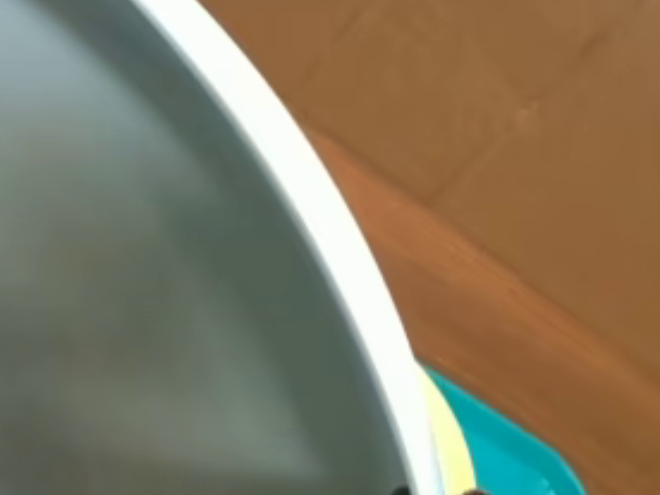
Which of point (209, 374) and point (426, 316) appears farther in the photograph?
point (426, 316)

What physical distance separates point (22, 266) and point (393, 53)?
508 mm

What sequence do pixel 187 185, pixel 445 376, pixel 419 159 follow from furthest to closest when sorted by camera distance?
1. pixel 419 159
2. pixel 445 376
3. pixel 187 185

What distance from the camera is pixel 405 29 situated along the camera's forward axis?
1.917ft

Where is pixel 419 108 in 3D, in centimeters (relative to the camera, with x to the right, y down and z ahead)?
(7.3, -11.1, 61.8)

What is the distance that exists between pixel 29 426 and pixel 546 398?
1.705 ft

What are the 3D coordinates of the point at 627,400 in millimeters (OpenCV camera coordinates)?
(265, 137, 661)

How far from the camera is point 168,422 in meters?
0.121

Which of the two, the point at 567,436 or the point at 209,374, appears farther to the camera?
the point at 567,436

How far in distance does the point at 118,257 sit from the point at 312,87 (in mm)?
532

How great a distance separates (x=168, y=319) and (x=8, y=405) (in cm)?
3.9

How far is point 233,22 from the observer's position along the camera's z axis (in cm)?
61.3

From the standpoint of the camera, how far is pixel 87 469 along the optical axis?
0.131m

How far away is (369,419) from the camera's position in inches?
4.00

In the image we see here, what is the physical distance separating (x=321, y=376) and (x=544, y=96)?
0.530 m

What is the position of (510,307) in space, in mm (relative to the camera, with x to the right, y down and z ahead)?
(154, 51, 644)

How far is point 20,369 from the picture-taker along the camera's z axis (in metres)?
0.131

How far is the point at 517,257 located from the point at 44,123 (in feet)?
1.981

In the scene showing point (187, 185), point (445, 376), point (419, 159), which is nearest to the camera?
point (187, 185)

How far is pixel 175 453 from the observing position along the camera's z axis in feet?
0.400

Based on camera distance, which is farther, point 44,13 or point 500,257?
point 500,257

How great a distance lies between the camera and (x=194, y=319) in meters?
0.112

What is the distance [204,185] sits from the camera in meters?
0.103
